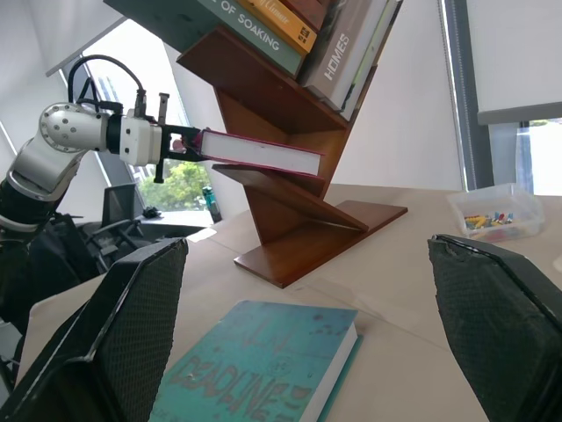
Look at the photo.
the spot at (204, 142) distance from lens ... 41.2 cm
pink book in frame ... yes
